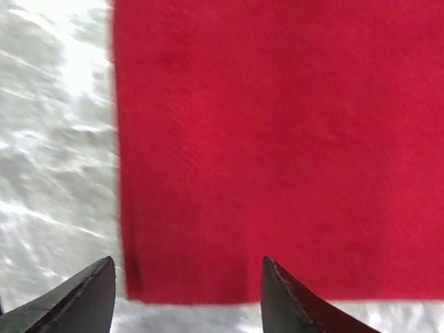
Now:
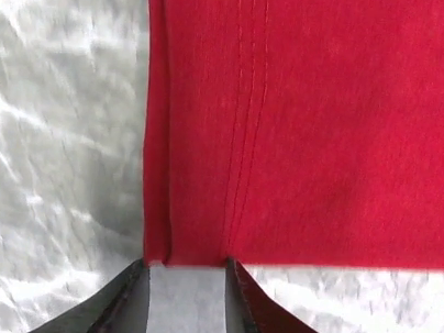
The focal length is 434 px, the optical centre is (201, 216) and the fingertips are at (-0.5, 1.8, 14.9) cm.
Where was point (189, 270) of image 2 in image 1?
[170, 313]
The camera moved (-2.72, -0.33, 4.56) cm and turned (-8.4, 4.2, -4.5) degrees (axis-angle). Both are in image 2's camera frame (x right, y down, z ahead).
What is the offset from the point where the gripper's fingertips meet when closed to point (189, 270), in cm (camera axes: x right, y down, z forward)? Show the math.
Same point in image 1: (170, 313)
Lens distortion: small
Corrected for the turn = (170, 313) rotated by (8.4, -4.2, 4.5) degrees = (134, 245)
Disparity in x = 134 − 189 = -55 px
Pixels from centre = 134 − 201 = -67 px
Depth = (focal length × move right − pixels from centre × move ahead) / disparity = (434 × (-2.72) − (-67) × 4.56) / (-55) = (-1180.48 − (-305.52)) / (-55) = -874.96 / (-55) = 15.9 cm
Right of the camera = (x − centre x) × depth / focal length = (189 − 201) × 15.9 / 434 = -0.4 cm
Down from the camera = (y − centre y) × depth / focal length = (270 − 216) × 15.9 / 434 = 2.0 cm
Offset = (right, down, depth) − fingertips = (-0.4, 2.0, 15.9) − (-0.5, 1.8, 14.9) = (0.1, 0.2, 1.0) cm
Would closing now pinch that exact spot? maybe
